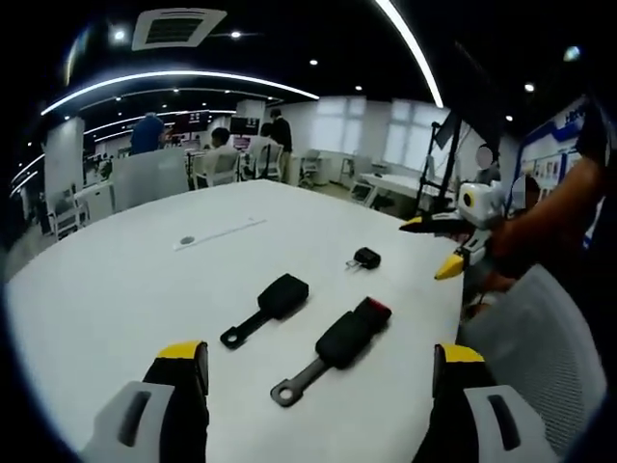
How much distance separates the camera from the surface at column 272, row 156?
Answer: 266.1 centimeters, roughly.
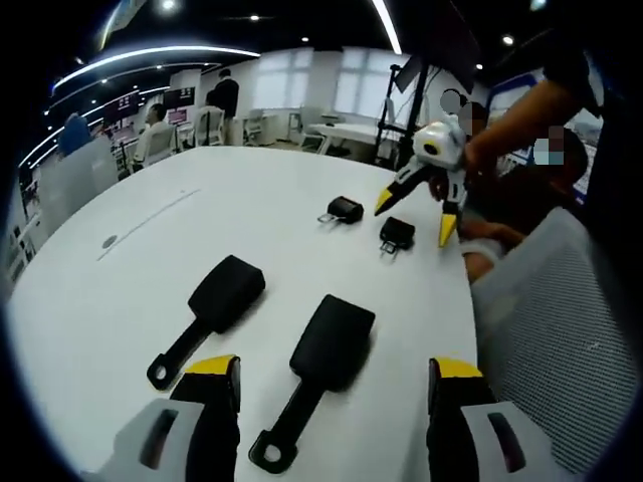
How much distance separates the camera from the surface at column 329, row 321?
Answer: 16.3 centimeters, roughly.
